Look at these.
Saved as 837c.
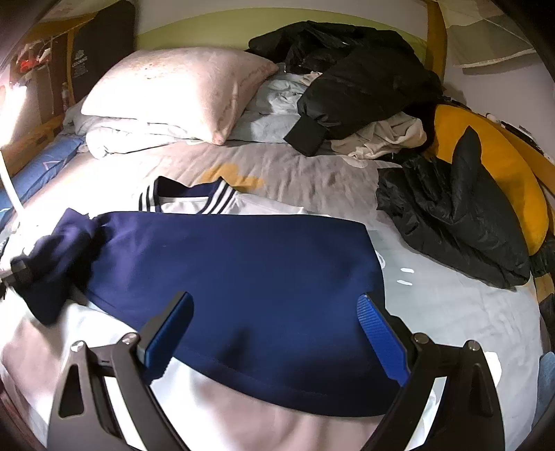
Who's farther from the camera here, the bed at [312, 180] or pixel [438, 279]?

The bed at [312, 180]

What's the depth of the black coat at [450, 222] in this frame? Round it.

18 centimeters

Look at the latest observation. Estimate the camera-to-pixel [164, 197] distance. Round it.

34 centimeters

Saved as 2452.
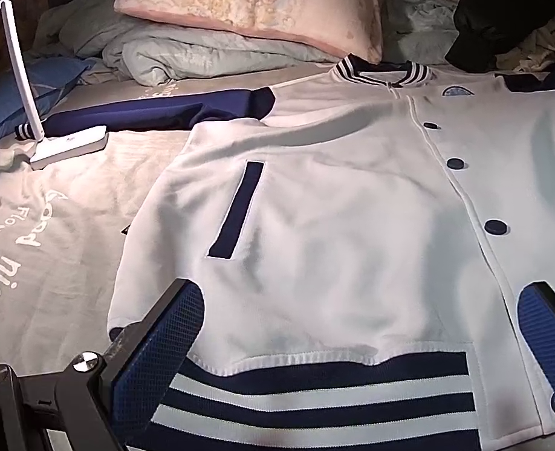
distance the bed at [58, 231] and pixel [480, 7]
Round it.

86 centimeters

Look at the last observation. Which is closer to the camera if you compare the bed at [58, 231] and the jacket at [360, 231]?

The jacket

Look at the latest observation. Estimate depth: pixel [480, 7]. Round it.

61 centimeters

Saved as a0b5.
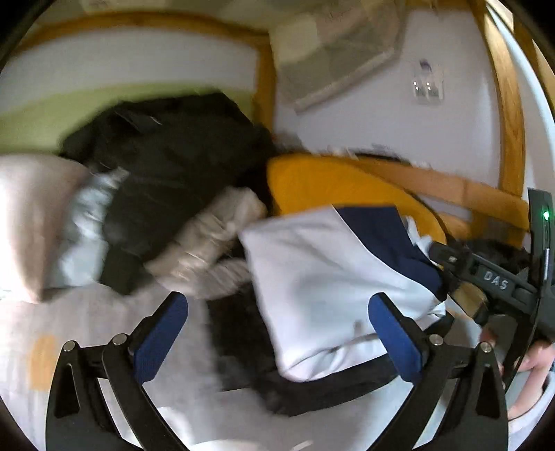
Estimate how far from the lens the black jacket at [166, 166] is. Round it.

38 centimeters

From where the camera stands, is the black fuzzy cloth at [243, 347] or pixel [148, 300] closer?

The black fuzzy cloth at [243, 347]

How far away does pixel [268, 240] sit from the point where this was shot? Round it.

23 centimeters

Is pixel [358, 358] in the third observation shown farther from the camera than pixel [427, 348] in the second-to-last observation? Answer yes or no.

No

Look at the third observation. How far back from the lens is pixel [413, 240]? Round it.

20 centimeters

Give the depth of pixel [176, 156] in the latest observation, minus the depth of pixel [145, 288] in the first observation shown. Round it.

21 centimeters

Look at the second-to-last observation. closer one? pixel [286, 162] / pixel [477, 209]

Pixel [477, 209]

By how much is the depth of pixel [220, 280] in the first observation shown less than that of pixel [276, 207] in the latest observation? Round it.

44 centimeters

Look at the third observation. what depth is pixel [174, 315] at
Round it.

9 centimeters

